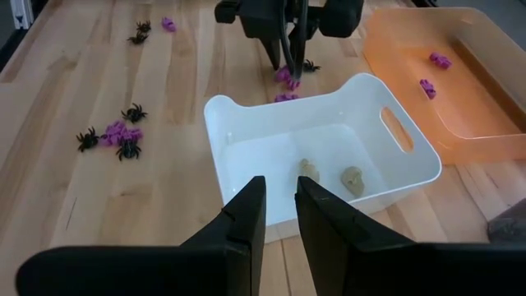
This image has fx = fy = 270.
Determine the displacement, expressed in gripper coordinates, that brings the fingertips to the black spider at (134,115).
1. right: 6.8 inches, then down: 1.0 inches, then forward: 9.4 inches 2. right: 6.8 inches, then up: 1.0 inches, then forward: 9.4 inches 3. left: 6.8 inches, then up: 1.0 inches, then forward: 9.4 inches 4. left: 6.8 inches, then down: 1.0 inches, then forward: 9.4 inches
4.
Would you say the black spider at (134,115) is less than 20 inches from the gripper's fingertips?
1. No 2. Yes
2.
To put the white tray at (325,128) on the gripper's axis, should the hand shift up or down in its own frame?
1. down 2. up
1.
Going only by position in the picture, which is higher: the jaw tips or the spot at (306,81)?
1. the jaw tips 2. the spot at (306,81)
2.
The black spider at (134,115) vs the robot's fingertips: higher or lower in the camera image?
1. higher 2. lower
1.
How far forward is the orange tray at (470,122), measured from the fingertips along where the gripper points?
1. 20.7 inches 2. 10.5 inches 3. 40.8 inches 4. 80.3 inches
2.
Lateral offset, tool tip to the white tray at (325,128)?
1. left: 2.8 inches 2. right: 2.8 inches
2.
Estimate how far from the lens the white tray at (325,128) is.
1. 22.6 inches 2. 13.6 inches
2.
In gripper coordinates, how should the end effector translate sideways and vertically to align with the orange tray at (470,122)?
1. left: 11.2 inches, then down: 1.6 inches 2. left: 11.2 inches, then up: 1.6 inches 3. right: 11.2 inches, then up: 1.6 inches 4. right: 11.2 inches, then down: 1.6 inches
4.
